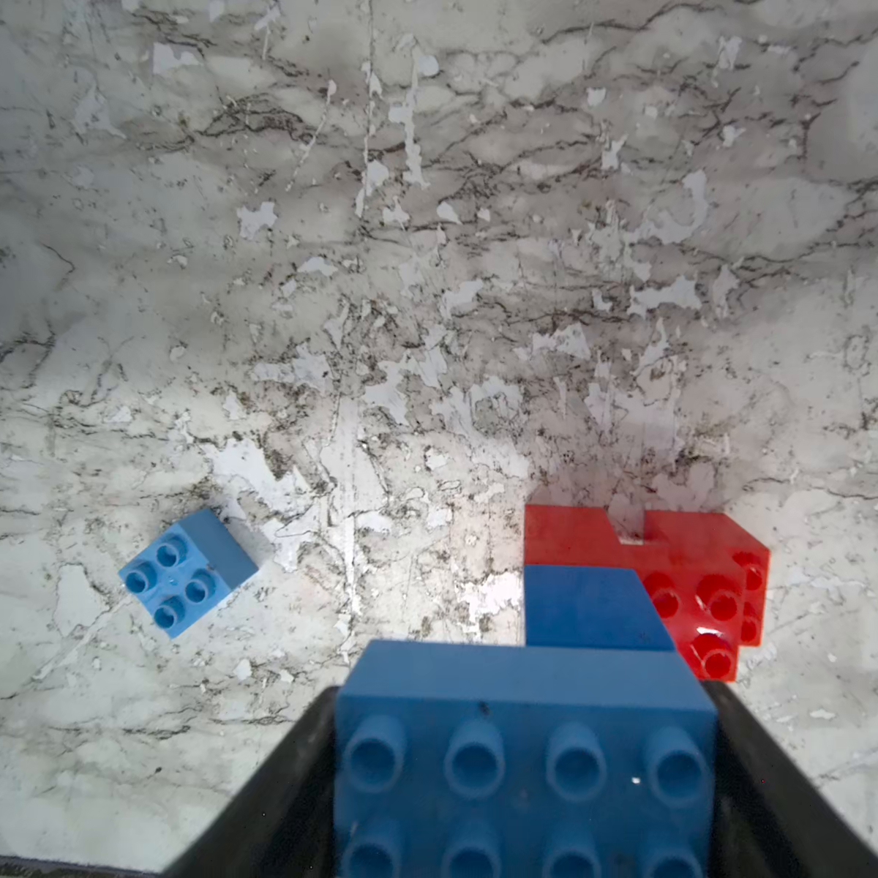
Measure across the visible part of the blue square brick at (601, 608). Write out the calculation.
Real span ≈ 3.0 cm
Edges: (525, 604), (656, 612)
Apparent span = sqrt((656 - 525)^2 + (612 - 604)^2) = 131 px
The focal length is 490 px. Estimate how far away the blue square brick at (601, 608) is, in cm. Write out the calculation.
Depth = focal length * real span / apparent span = 490 * 3.0 / 131 = 11.2 cm
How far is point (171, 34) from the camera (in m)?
0.175
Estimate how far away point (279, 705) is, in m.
0.212
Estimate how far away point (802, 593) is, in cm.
19.5
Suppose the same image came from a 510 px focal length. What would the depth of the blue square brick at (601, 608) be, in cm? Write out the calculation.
Depth = focal length * real span / apparent span = 510 * 3.0 / 131 = 11.7 cm
